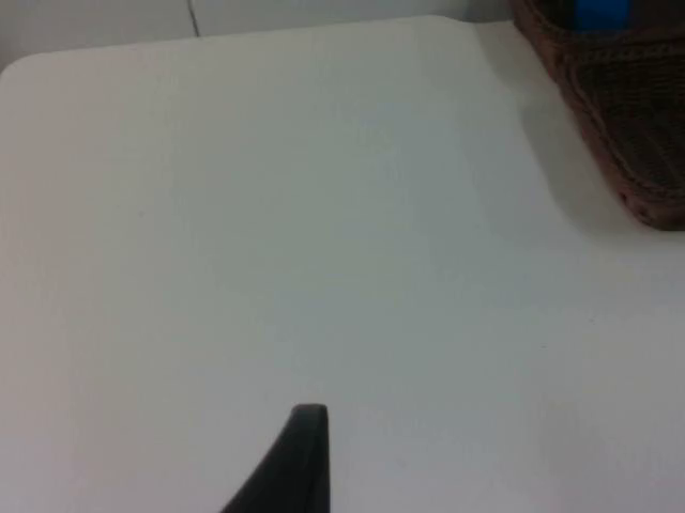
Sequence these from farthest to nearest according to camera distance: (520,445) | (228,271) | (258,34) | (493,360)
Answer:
(258,34)
(228,271)
(493,360)
(520,445)

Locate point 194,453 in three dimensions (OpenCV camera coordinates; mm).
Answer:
(-97, 118, 419)

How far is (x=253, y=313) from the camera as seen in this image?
0.490 metres

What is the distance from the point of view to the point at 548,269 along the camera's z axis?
50.6 cm

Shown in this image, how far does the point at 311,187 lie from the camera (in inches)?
22.73

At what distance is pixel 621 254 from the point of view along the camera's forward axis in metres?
0.512

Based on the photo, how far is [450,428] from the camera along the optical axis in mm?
424

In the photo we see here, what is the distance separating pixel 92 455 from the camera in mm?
421

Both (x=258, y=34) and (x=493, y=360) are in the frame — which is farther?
(x=258, y=34)

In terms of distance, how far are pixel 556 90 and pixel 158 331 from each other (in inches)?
17.41

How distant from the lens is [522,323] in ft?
1.557

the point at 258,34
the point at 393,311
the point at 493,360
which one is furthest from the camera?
the point at 258,34

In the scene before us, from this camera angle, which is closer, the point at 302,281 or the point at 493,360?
the point at 493,360

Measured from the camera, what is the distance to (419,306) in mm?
489

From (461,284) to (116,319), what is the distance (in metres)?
0.261

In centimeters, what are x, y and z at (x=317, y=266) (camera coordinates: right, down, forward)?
(-2.3, -0.2, 51.8)

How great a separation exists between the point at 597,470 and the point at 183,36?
0.610 m

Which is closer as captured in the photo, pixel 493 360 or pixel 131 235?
pixel 493 360

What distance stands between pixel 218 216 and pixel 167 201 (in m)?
0.051

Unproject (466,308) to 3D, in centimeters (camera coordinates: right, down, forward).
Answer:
(8.8, 2.9, 48.5)

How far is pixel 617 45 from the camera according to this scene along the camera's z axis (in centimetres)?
58.0

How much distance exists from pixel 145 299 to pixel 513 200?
31.0 centimetres

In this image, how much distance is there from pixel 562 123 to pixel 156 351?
0.417 m
